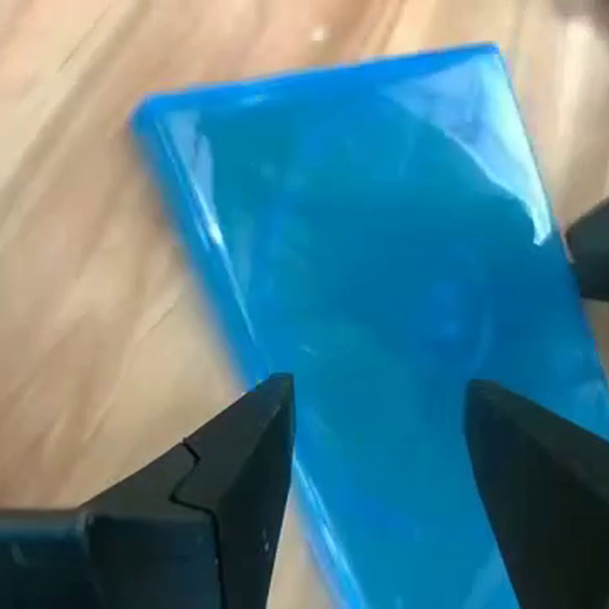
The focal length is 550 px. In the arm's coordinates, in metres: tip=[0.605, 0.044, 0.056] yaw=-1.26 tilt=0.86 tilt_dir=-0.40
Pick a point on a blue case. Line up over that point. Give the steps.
Blue case: pixel (357, 205)
Spot straight below the gripper: (312, 414)
Gap right in the picture ≈ 0.008 m
Gap up in the picture ≈ 0.054 m
Picture right, in the arm's axes = (cos(yaw), sin(yaw)) = (cos(-1.26), sin(-1.26)) = (0.306, -0.952)
Picture up, in the arm's axes = (-sin(yaw), cos(yaw)) = (0.952, 0.306)
Move = gap right × picture right + gap up × picture up = 0.008 × (0.306, -0.952) + 0.054 × (0.952, 0.306) = (0.054, 0.009) m
New position = tip + move = (0.605, 0.044) + (0.054, 0.009) = (0.659, 0.053) m
Length of the move = √(0.054² + 0.009²) = 0.055 m
Lined up to begin with (within 0.02 m)? 0.055 ≥ 0.02, so no
